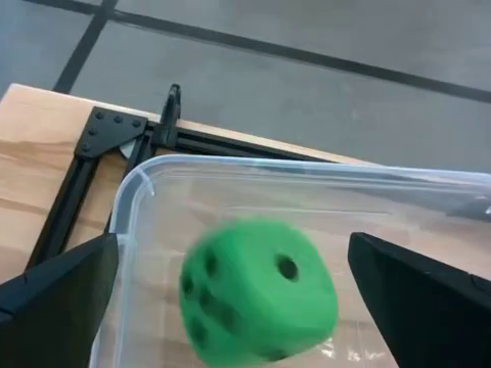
how do i move the hand so it points straight at the green die, left/right and up/down
Give it in centimetres. Answer: 1.7 centimetres right, then 5.4 centimetres down.
The green die is how far from the camera (centimetres)? Answer: ~16.8 centimetres.
